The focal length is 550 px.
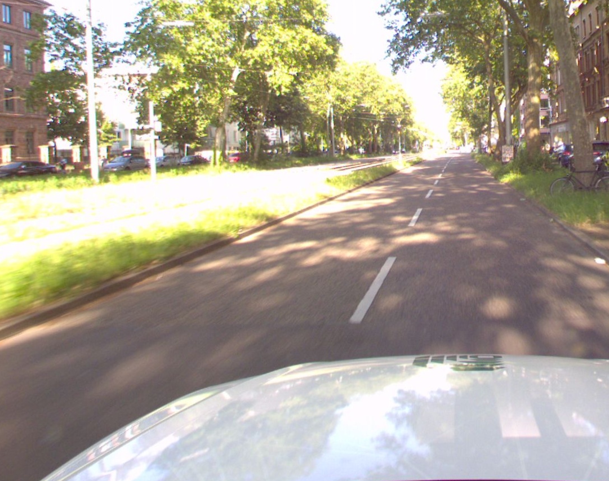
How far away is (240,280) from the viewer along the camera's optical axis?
699 centimetres

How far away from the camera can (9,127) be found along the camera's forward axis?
55937mm

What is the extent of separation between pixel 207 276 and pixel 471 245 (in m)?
3.69

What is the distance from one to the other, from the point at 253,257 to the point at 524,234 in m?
4.37

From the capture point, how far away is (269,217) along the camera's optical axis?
12047 mm

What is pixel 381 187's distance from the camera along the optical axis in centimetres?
2159

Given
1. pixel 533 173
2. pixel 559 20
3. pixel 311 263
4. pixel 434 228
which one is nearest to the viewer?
pixel 311 263

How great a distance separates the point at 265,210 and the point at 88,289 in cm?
586

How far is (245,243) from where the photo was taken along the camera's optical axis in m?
9.72

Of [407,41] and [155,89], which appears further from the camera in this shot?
[155,89]

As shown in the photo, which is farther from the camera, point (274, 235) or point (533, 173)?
point (533, 173)

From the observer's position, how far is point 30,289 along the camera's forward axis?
6164mm

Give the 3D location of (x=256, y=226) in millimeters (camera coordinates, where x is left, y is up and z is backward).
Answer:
(795, 299, -11117)

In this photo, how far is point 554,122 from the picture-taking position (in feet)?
213

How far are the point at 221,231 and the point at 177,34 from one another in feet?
108

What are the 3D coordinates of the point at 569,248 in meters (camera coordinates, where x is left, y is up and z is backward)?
(-3.86, -0.20, -7.49)

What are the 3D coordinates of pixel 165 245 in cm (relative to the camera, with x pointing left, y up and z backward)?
(179, -2, -840)

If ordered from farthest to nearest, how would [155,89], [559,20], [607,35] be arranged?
[607,35]
[155,89]
[559,20]

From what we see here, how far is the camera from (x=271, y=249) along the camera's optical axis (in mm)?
9053

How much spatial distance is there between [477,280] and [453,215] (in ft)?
19.9

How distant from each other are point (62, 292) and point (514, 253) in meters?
5.28

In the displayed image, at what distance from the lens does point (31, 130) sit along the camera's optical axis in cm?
5846

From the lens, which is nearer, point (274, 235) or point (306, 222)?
point (274, 235)
